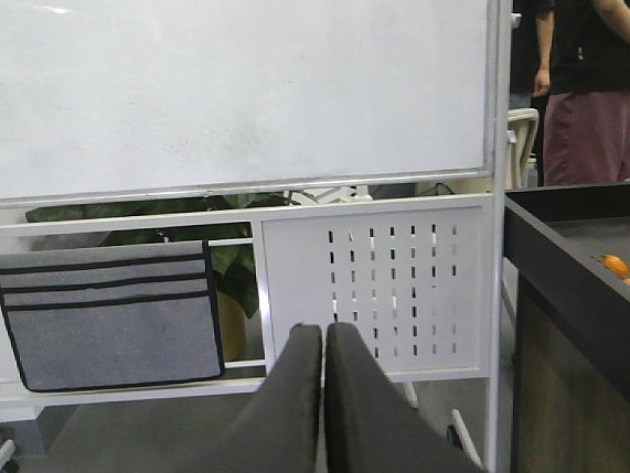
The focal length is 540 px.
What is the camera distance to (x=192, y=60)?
0.929m

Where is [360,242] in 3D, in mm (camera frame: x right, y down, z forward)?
(84, 11, 1025)

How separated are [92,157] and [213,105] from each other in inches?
9.28

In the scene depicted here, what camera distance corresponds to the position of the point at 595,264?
738 millimetres

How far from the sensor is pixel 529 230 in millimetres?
906

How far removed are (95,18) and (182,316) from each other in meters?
0.549

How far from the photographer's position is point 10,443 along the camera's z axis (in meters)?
1.491

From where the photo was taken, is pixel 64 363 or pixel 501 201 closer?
pixel 501 201

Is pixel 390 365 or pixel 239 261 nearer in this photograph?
pixel 390 365

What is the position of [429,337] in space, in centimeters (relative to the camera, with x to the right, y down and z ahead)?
(22.7, 20.2, 108.8)

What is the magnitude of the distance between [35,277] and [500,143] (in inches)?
34.78

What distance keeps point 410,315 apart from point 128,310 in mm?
543

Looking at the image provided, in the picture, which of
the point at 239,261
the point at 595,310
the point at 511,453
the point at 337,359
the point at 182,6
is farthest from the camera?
the point at 239,261

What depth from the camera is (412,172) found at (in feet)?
3.239

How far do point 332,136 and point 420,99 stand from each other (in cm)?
16.7

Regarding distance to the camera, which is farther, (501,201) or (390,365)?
(390,365)

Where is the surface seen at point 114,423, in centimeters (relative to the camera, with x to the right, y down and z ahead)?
(-60.7, 56.8, 167.9)

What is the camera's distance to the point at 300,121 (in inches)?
37.77

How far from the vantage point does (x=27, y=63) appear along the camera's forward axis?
0.931 m

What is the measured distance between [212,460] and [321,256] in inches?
37.95

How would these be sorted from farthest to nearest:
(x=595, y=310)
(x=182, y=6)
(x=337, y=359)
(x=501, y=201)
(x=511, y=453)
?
(x=511, y=453)
(x=501, y=201)
(x=182, y=6)
(x=595, y=310)
(x=337, y=359)

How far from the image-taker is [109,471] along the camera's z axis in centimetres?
148.7

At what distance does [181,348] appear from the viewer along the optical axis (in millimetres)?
1076
